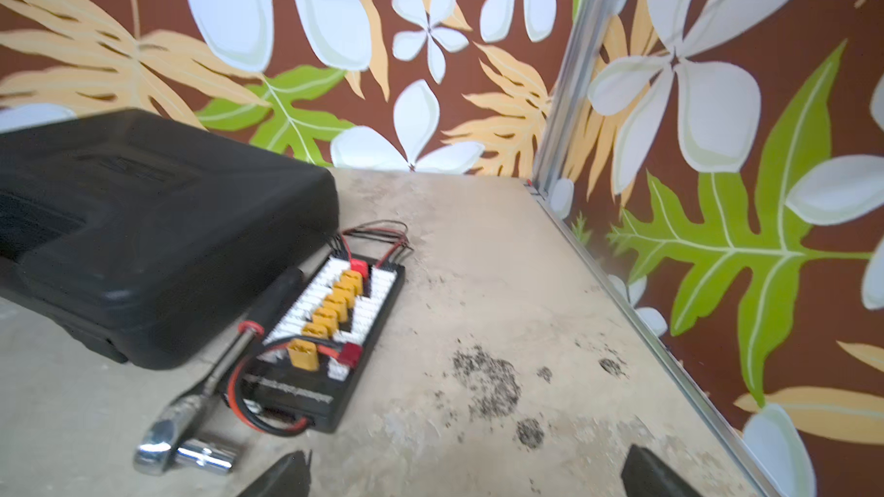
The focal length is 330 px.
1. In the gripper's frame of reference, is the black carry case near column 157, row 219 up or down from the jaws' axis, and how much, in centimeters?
It's 3.0 cm up in the gripper's frame.
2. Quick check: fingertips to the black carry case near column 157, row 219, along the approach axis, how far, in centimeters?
The black carry case near column 157, row 219 is 13.6 cm ahead.
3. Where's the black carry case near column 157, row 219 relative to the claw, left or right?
I'm going with left.
